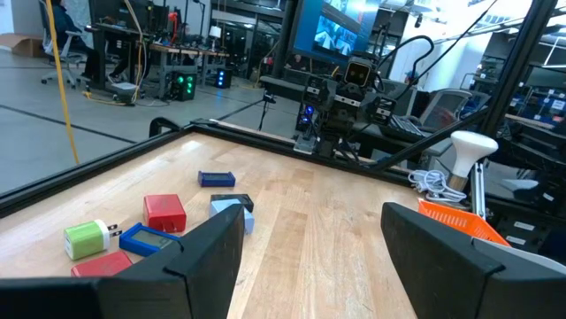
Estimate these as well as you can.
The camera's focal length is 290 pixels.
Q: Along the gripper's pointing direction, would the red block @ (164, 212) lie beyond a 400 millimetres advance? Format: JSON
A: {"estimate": false}
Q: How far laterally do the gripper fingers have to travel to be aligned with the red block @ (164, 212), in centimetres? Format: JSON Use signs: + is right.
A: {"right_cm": -17}
